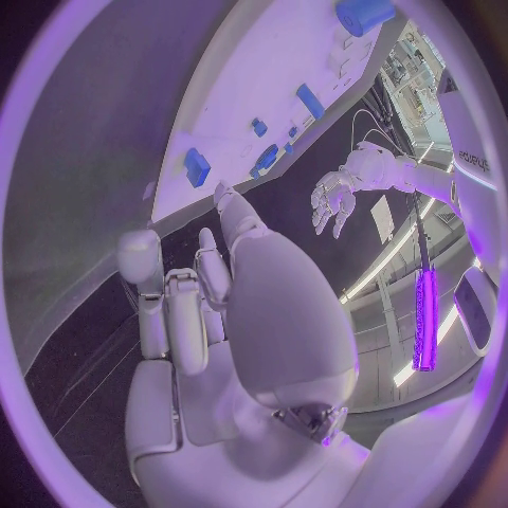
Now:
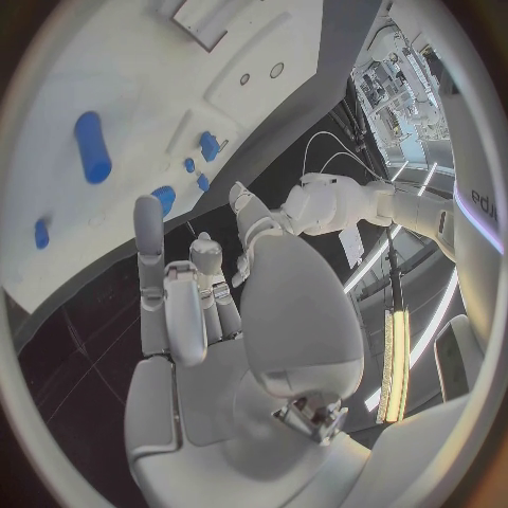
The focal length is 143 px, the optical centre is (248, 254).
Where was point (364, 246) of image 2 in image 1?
[394, 221]
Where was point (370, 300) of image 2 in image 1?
[399, 284]
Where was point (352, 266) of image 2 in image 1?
[384, 241]
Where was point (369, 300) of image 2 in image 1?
[398, 284]
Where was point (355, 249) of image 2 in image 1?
[386, 224]
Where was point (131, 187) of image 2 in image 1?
[266, 137]
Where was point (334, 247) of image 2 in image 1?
[367, 221]
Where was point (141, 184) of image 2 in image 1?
[269, 137]
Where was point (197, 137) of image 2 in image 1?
[304, 115]
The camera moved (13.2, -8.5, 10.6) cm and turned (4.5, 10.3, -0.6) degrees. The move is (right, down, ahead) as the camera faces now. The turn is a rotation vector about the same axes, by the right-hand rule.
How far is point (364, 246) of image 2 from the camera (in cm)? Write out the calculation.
In image 1: (394, 221)
Lens distortion: too large to triangulate
Estimated depth ≈ 104.8 cm
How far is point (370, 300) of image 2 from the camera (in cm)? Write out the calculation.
In image 1: (399, 284)
Lens distortion: too large to triangulate
Estimated depth ≈ 221.0 cm
